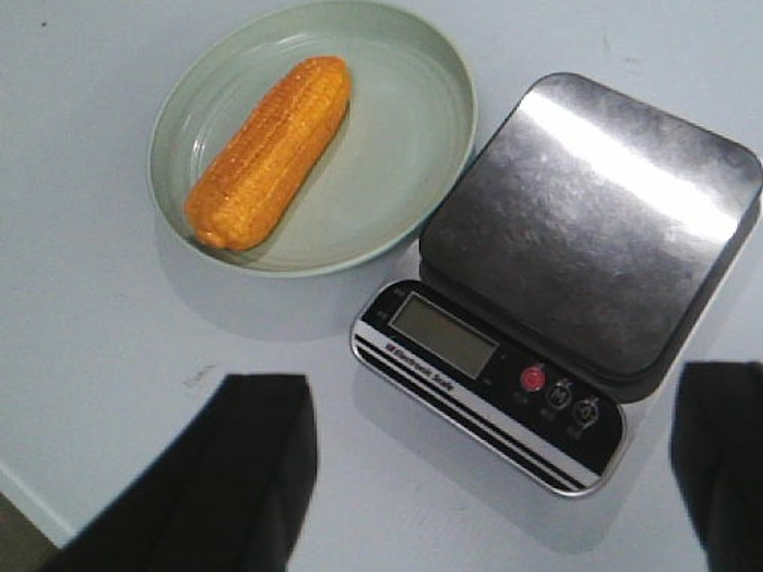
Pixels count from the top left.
The true width of the plate near (398,152) is 19.3 cm.
The plate near (398,152) appears at a camera distance of 44.2 cm.
